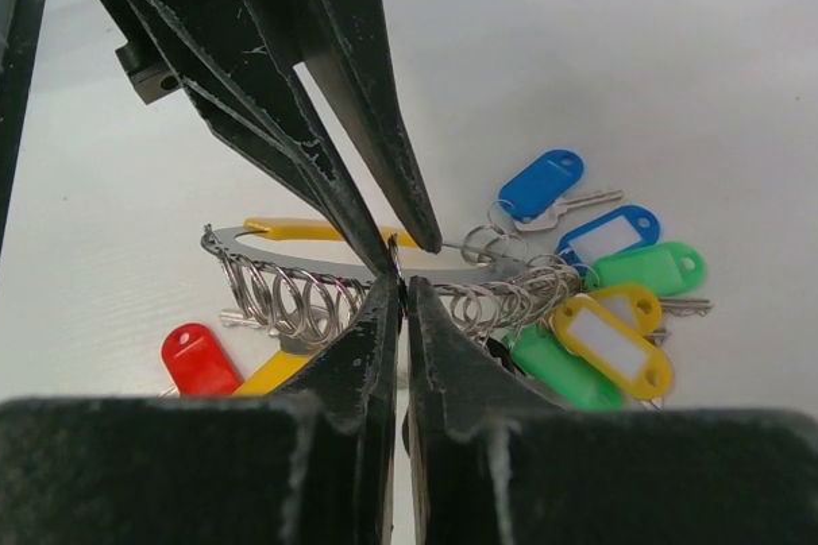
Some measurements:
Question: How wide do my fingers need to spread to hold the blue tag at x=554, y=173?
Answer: 2.1 centimeters.

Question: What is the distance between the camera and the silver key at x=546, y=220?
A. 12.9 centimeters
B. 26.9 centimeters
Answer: B

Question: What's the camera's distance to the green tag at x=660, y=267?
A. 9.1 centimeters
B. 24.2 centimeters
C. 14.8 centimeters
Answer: B

